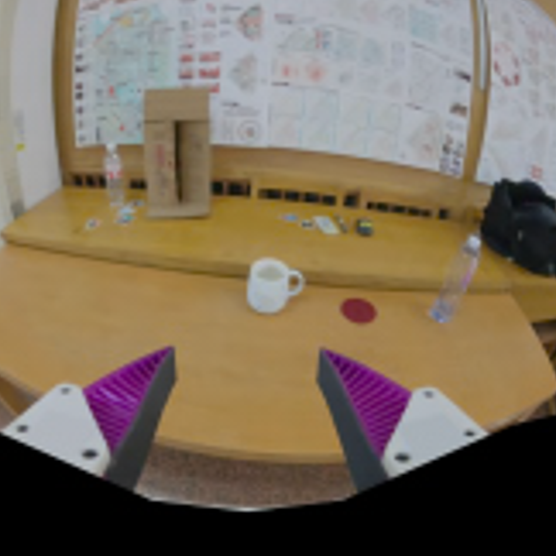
How far does the camera sit from the white mug? 61.5 centimeters
Where along the depth axis is the spot at (x=386, y=269), counting from the camera? 78.3 centimeters
Depth-wise, which is further back, the spot at (x=156, y=238) or the spot at (x=358, y=386)? the spot at (x=156, y=238)
